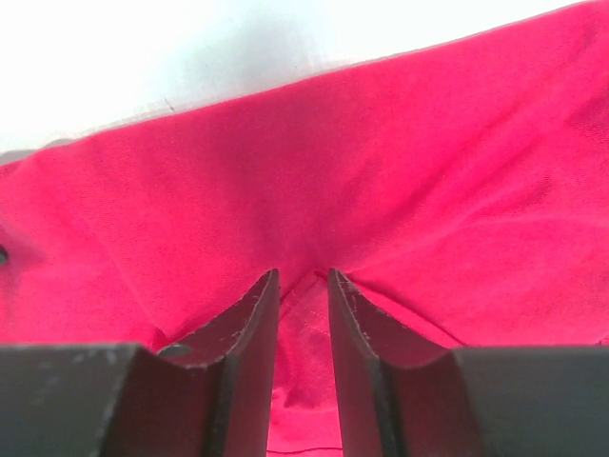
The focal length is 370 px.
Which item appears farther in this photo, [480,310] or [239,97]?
[480,310]

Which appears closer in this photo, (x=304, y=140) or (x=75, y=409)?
(x=75, y=409)

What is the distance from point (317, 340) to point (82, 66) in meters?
0.152

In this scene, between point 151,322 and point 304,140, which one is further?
point 151,322

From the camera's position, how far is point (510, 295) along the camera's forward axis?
161 millimetres

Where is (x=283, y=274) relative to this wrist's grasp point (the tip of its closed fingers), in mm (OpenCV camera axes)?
(-9, 0, 14)

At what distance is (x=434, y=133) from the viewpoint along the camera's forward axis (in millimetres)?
134

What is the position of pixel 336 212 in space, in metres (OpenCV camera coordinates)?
(0.012, -0.008, 0.150)

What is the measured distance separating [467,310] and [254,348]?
121 millimetres

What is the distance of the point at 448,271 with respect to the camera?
15.9 cm

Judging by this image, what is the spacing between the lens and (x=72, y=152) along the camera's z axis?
147 mm

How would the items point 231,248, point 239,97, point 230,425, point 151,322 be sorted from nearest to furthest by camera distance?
point 230,425 < point 239,97 < point 231,248 < point 151,322

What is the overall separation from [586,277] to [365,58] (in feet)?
0.417

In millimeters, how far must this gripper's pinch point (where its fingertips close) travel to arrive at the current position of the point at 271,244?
20

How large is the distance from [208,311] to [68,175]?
82 millimetres

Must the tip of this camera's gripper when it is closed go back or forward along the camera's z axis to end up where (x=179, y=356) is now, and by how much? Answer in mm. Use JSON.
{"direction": "back", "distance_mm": 82}

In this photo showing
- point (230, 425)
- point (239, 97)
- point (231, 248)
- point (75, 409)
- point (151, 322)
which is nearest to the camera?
point (75, 409)

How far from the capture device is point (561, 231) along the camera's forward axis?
0.477 feet

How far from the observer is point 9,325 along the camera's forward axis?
0.626 ft

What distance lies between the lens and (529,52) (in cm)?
12.2

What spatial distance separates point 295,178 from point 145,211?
65mm

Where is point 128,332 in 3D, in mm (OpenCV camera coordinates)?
(-90, 50, 188)

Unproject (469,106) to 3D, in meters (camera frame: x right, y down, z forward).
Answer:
(0.058, -0.045, 0.129)

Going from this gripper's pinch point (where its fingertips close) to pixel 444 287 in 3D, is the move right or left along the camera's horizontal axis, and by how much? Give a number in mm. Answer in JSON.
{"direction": "right", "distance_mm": 62}

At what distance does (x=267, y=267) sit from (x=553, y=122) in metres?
0.121

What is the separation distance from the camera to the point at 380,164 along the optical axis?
140 mm

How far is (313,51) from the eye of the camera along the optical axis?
0.435ft
